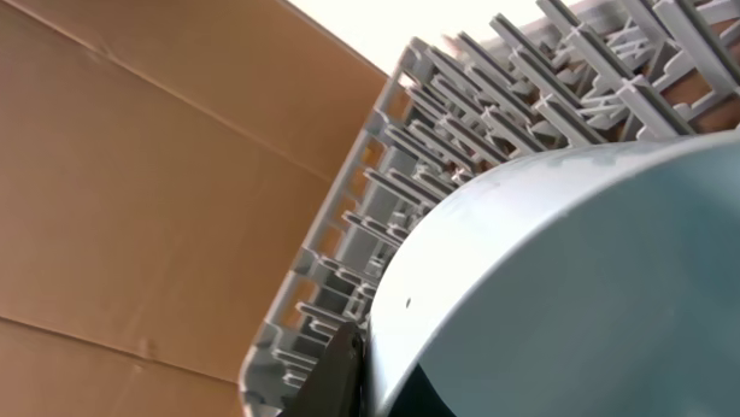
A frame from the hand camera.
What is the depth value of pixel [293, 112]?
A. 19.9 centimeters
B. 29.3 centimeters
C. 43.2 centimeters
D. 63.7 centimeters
D.

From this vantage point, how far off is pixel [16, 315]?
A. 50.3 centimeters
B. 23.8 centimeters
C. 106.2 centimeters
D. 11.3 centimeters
A.

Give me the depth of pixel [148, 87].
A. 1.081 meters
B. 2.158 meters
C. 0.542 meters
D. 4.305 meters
C.

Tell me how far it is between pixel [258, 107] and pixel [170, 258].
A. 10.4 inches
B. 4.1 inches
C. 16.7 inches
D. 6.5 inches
A.

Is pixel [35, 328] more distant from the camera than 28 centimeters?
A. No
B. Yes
B.

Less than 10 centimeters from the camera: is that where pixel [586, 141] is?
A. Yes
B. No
B.

